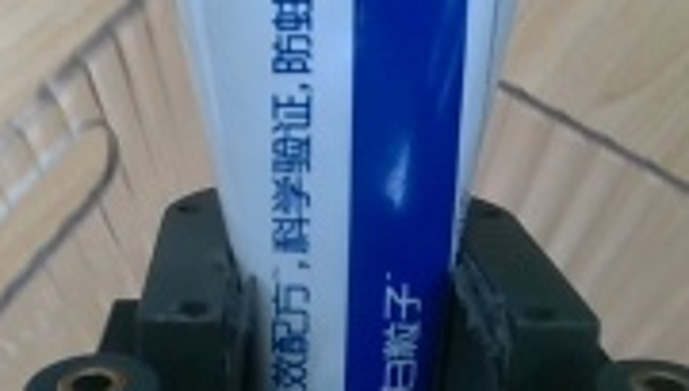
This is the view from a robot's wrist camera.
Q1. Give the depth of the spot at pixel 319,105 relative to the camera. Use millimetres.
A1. 82 mm

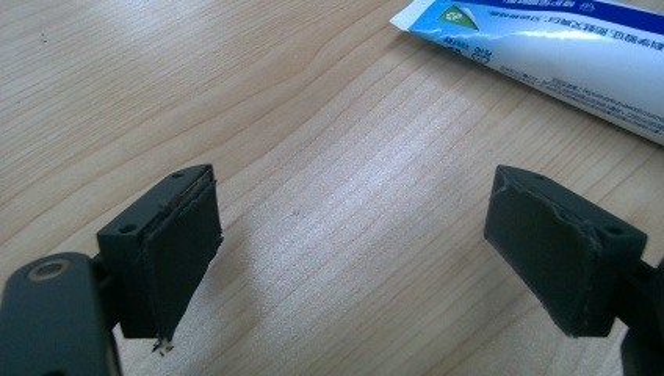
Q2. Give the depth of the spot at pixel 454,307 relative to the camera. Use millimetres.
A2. 104 mm

